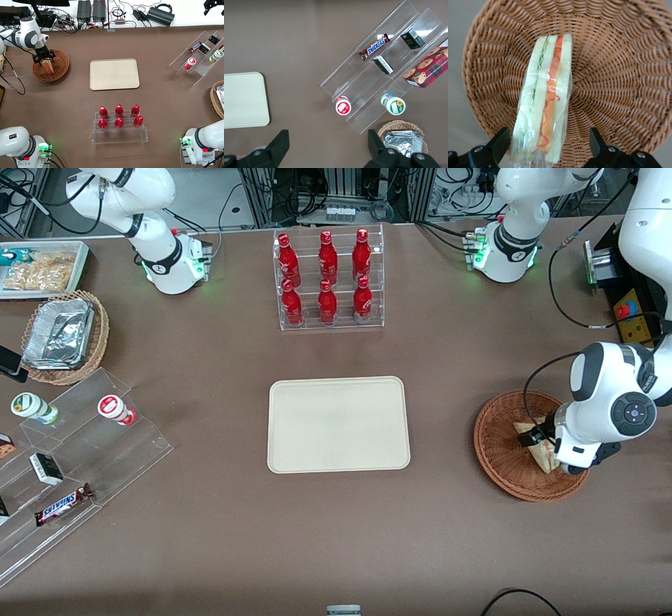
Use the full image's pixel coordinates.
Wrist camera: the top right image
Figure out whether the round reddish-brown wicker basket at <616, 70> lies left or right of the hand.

right

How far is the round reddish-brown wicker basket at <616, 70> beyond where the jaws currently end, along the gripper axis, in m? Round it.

approx. 0.05 m

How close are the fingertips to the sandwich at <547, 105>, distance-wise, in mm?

approx. 43 mm

